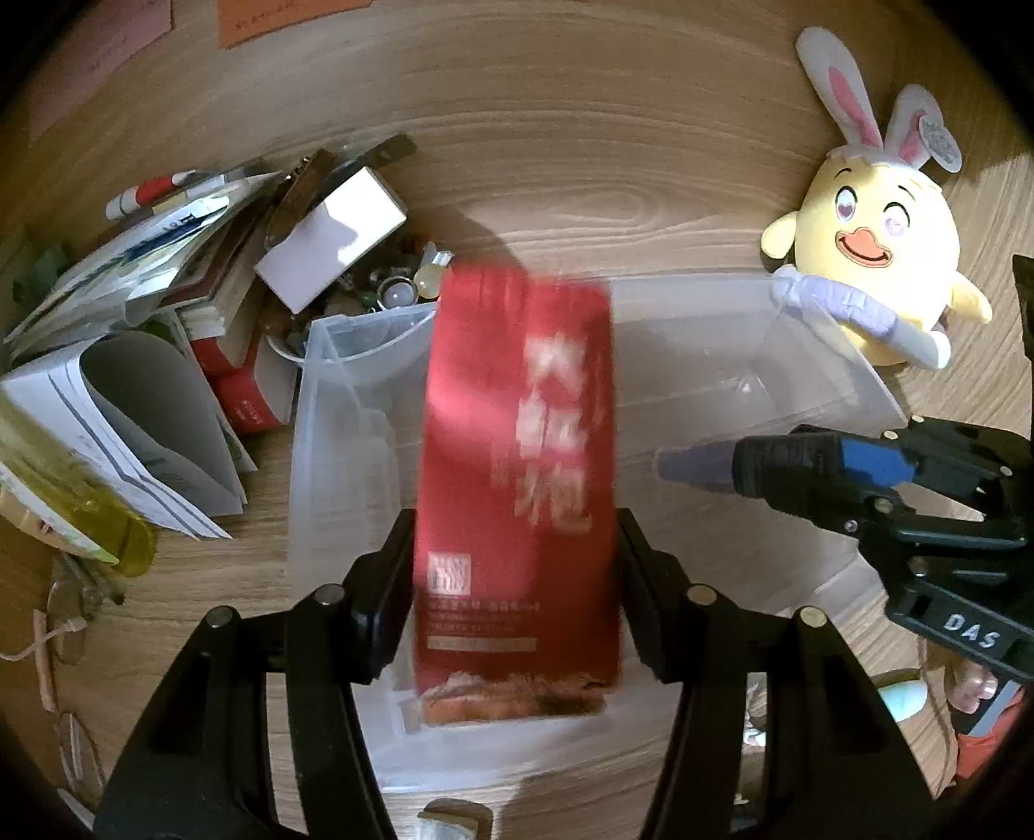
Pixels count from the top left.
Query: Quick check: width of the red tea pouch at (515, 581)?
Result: 4.9 centimetres or so.
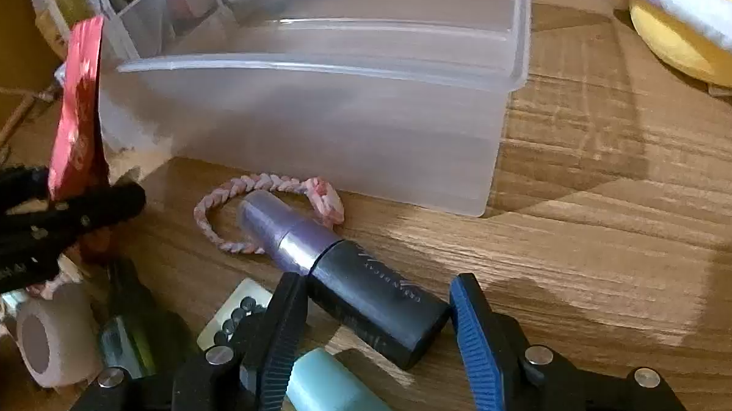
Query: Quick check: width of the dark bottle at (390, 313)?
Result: 2.4 centimetres or so.
